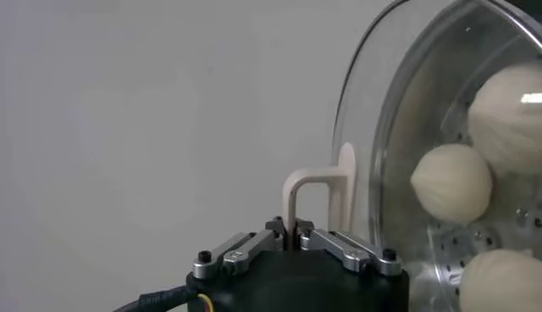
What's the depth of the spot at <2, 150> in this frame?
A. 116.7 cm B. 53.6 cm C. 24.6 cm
B. 53.6 cm
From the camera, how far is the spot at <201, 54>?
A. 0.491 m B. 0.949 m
A. 0.491 m
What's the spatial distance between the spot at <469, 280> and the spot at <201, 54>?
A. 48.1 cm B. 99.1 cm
A. 48.1 cm
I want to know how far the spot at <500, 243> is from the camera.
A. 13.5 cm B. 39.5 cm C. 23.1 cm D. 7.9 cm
C. 23.1 cm
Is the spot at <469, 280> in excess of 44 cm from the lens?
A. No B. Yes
A. No
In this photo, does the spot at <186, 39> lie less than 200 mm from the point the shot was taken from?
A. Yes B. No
B. No
